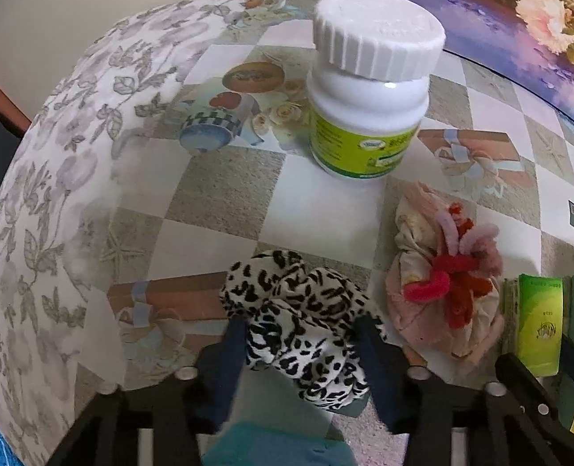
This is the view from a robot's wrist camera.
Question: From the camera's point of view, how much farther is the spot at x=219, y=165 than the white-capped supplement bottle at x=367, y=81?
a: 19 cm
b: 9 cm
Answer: b: 9 cm

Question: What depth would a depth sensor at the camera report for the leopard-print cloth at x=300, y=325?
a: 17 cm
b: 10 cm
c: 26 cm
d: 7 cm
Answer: b: 10 cm

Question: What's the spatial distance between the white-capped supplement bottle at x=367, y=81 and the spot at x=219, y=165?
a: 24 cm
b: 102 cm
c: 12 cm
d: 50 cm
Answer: c: 12 cm

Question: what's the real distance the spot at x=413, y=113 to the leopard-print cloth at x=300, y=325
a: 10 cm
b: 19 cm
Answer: a: 10 cm

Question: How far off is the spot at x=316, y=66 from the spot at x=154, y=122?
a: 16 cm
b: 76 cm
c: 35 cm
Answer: a: 16 cm

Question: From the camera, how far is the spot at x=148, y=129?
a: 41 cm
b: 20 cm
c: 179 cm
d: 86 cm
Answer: b: 20 cm

